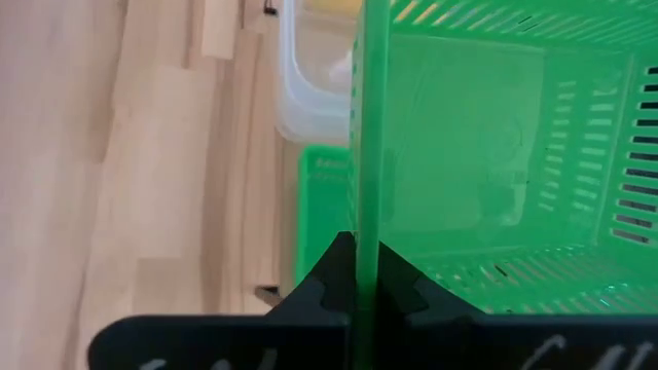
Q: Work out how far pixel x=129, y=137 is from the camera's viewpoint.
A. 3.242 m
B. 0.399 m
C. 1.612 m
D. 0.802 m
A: B
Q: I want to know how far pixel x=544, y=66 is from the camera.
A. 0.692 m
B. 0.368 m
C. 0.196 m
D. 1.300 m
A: C
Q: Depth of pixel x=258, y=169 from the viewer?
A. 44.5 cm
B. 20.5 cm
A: A
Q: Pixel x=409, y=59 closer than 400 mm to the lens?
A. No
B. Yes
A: B
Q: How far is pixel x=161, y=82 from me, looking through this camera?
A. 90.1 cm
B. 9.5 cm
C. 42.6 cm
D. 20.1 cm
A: C
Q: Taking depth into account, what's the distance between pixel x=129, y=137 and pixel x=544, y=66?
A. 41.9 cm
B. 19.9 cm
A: A
